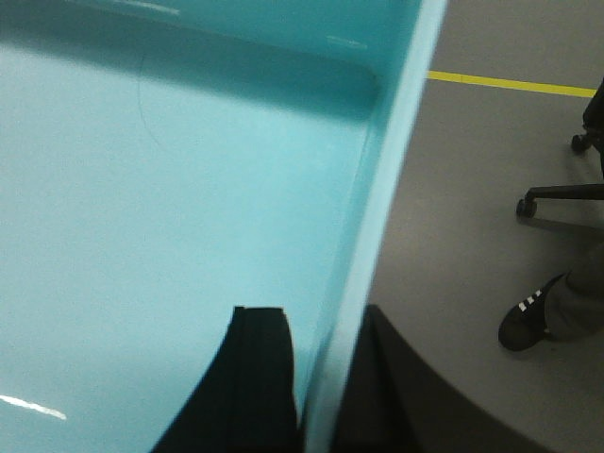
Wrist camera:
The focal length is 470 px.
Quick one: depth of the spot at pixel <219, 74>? ~7.6 in.
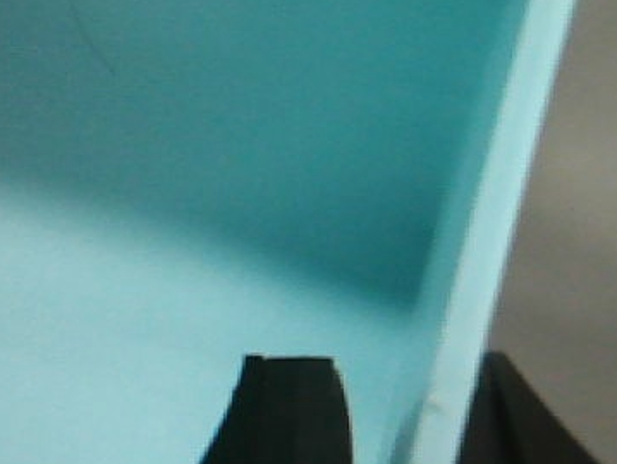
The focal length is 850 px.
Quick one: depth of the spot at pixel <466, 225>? ~4.5 in.
